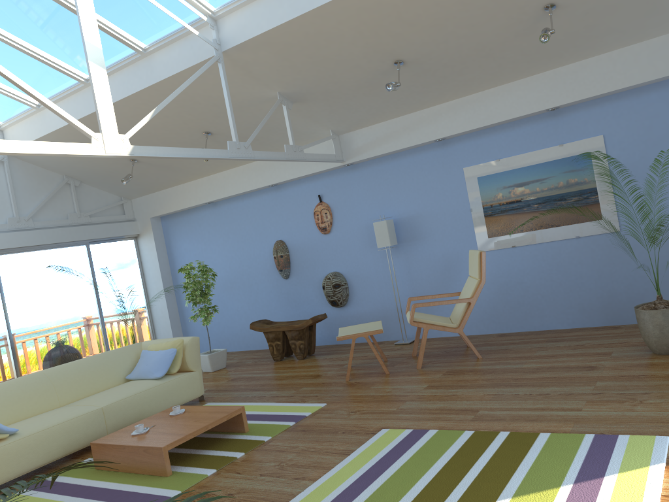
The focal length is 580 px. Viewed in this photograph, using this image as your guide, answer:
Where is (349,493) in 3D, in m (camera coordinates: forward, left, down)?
(3.02, -0.08, 1.26)

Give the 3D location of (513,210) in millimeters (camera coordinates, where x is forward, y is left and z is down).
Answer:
(6094, -1879, -423)

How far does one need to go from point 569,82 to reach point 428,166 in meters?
1.71

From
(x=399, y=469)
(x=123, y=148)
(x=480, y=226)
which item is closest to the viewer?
(x=399, y=469)

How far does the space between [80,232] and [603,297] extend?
6797 mm

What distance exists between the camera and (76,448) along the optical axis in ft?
14.9

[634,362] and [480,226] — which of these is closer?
[634,362]

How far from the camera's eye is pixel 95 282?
764 cm

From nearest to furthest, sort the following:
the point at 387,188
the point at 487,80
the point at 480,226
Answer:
the point at 487,80, the point at 480,226, the point at 387,188

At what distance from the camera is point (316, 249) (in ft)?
24.7

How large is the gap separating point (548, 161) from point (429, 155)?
1299 mm

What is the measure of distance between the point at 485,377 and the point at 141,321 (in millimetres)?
6022

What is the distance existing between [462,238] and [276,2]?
313 cm

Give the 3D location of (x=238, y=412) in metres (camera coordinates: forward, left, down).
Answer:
(4.37, 0.73, 1.22)

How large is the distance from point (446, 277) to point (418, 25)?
2.82 meters

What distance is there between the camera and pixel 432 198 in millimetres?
6574

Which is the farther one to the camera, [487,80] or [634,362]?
[487,80]

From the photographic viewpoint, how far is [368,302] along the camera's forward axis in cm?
720

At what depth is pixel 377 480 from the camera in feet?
10.2

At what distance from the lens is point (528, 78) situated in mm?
5672

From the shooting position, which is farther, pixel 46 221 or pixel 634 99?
pixel 46 221

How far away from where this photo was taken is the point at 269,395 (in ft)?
18.0

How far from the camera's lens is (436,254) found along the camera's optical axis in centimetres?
663
